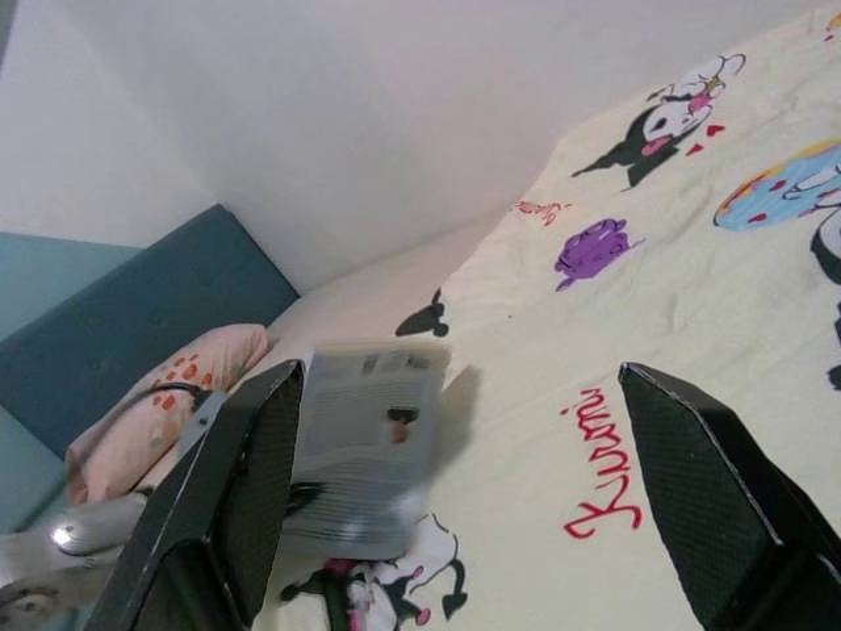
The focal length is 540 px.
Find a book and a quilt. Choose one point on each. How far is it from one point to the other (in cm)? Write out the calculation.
Book: pixel (369, 441), depth ≈ 42.3 cm
Quilt: pixel (631, 342), depth ≈ 41.5 cm
Offset in the image plane ≈ 21.8 cm
Depth offset = 42.3 − 41.5 = 0.8 cm
Straight-line distance = √(offset in the image plane² + depth offset²) = √(21.8² + 0.8²) = 21.8 cm
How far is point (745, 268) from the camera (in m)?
0.403
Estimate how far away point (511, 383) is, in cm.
47.4
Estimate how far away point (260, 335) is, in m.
1.459
